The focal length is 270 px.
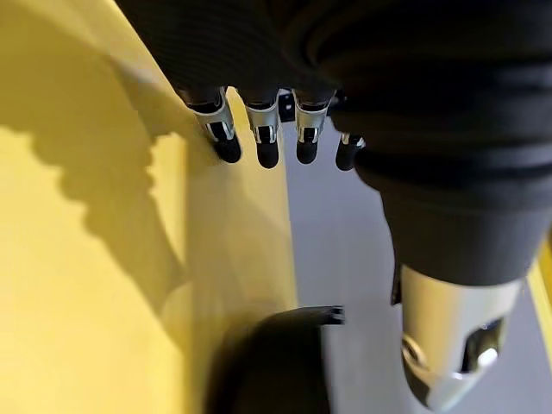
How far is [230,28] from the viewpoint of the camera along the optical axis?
69 mm

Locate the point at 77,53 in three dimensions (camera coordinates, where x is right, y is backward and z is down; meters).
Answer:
(-0.059, -0.078, -0.049)

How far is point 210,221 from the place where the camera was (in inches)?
5.04

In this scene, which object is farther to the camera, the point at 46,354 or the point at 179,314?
the point at 179,314

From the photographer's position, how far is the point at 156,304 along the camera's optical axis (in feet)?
0.281

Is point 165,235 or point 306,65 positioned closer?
point 306,65

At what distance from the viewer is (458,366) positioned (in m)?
0.074

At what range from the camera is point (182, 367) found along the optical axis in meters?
0.092

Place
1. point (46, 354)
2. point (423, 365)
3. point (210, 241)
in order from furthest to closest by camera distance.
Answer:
point (210, 241), point (423, 365), point (46, 354)

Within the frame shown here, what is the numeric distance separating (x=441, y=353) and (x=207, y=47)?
10.6 cm

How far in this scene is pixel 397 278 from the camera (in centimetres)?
7.6

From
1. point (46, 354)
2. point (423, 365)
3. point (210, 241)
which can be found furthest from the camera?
point (210, 241)

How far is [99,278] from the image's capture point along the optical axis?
0.068m

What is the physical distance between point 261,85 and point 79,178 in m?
0.060

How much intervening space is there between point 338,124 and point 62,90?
0.072 m

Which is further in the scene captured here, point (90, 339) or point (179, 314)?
point (179, 314)

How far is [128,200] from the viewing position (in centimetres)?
8.2

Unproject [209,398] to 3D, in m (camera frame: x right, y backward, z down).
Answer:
(-0.028, -0.102, 0.067)

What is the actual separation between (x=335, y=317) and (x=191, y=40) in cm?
11.9

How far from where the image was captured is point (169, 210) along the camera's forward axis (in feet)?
0.329

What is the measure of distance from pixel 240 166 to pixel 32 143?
0.421ft

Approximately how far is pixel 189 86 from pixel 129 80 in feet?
0.073

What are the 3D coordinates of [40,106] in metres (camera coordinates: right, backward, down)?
(-0.055, -0.061, -0.027)
